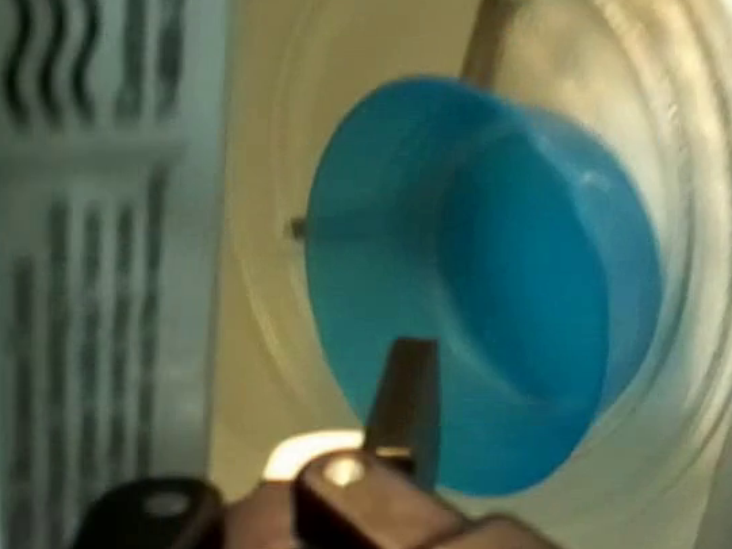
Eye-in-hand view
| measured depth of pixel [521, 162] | 12.8 inches |
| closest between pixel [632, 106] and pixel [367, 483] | Pixel [367, 483] |
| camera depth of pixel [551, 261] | 12.6 inches |
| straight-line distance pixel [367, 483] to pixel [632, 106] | 8.1 inches |
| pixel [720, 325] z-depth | 10.9 inches |
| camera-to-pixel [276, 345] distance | 17.4 inches |
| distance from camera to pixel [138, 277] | 4.8 inches |
